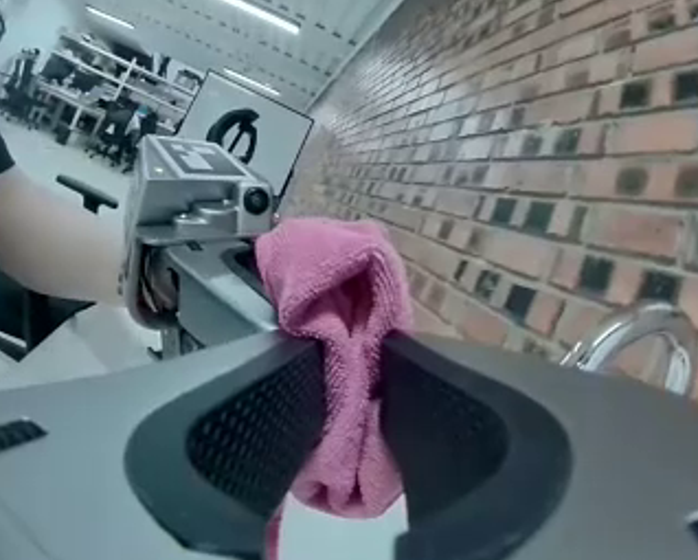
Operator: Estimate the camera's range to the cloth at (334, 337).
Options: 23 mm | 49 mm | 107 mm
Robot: 107 mm
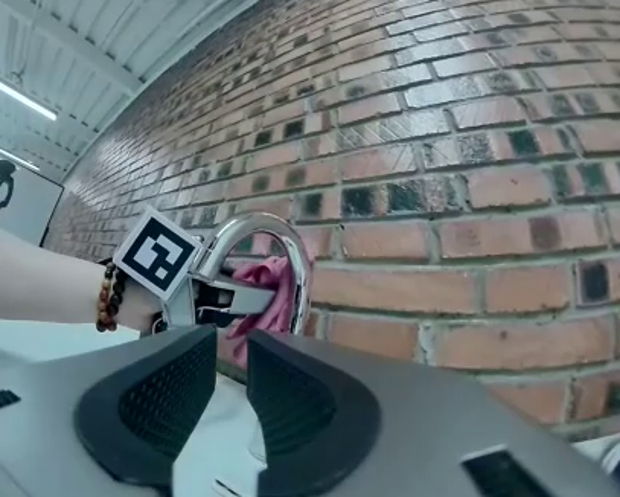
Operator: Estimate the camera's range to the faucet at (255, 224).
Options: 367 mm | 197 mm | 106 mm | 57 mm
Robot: 197 mm
